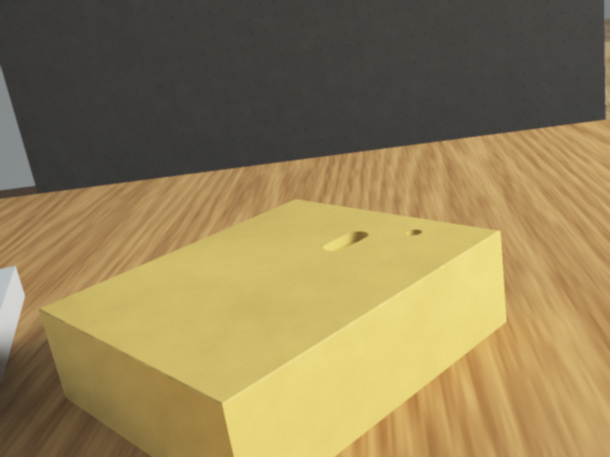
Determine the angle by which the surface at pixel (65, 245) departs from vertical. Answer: 90°
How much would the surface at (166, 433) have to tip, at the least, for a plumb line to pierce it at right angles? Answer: 90°
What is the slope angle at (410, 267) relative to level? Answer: 0°
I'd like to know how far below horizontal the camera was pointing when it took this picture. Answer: 19°
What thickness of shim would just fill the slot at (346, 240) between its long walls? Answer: 1.2 centimetres
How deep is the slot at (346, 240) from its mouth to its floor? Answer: 0.5 centimetres
